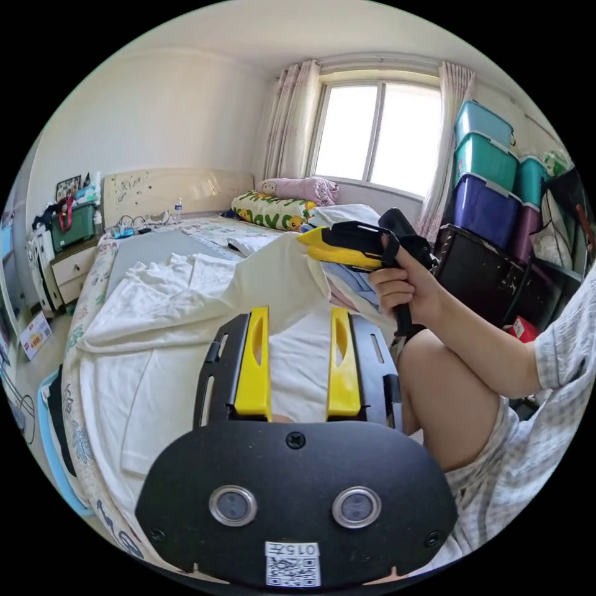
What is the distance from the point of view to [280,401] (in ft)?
0.599

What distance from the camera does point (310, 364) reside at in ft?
0.768

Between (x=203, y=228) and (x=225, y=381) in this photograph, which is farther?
(x=203, y=228)

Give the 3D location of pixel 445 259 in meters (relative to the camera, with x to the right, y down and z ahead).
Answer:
(0.746, -0.225, 0.690)

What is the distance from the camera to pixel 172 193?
1.271 meters

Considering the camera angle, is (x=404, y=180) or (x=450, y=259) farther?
(x=404, y=180)

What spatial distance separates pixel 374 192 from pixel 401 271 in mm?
1513

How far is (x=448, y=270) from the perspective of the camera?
2.267ft

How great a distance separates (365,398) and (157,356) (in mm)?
270

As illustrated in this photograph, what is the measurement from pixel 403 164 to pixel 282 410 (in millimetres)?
1950

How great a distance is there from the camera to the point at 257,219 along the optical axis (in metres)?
1.303

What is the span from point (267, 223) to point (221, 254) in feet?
2.619

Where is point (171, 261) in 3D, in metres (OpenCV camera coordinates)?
(-0.412, -0.137, 0.459)

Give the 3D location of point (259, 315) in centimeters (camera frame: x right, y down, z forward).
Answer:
(-2.6, 0.7, 10.8)

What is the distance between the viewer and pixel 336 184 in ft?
4.349

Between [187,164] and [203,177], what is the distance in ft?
0.821

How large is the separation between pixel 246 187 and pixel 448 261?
2302 mm

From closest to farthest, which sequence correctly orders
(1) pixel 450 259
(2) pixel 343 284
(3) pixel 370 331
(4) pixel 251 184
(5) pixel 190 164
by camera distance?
(3) pixel 370 331
(2) pixel 343 284
(1) pixel 450 259
(5) pixel 190 164
(4) pixel 251 184

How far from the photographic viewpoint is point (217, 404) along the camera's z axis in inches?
2.37

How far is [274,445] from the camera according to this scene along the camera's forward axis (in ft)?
0.143

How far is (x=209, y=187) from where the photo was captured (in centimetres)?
156.8

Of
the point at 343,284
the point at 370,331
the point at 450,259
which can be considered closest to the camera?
the point at 370,331

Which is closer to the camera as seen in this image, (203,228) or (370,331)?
(370,331)
